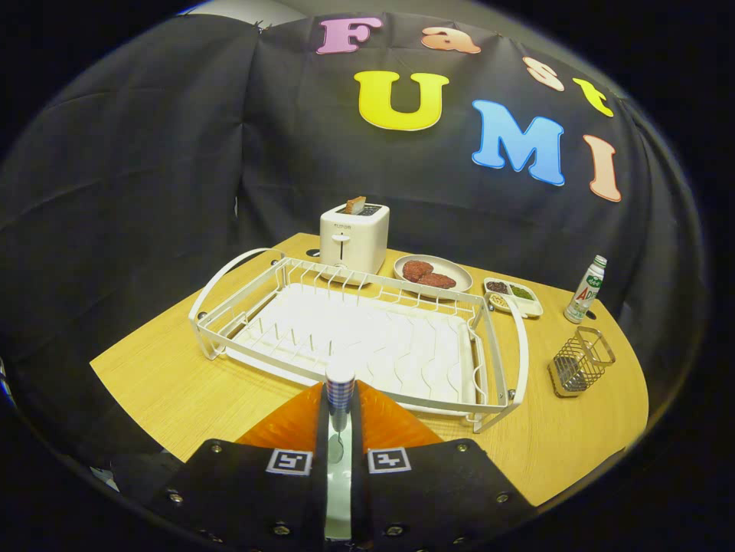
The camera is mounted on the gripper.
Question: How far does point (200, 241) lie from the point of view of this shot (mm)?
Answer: Depth: 743 millimetres.

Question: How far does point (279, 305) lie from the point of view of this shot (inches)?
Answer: It's roughly 16.9 inches from the lens.

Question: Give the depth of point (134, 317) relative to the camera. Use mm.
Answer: Point (134, 317) sits about 535 millimetres away.

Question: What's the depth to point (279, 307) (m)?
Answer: Approximately 0.425 metres.

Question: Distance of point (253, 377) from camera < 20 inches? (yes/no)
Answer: Yes.

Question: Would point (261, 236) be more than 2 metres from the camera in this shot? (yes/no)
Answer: No.

